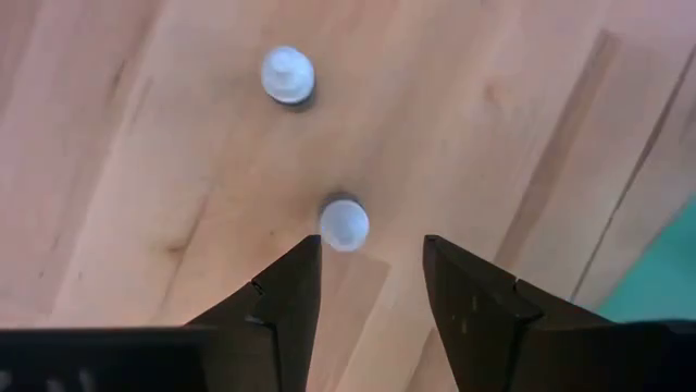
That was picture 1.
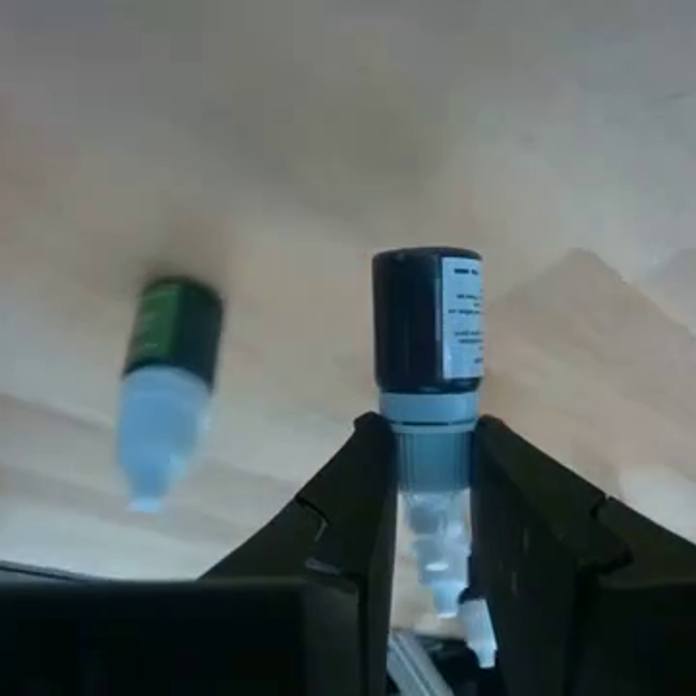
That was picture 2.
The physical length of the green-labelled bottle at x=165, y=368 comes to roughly 4.9 centimetres.
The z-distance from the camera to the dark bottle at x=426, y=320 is 10.0 centimetres.
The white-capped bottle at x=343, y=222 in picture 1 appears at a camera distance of 12.5 centimetres.
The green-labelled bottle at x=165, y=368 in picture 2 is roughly 1.7 centimetres across.
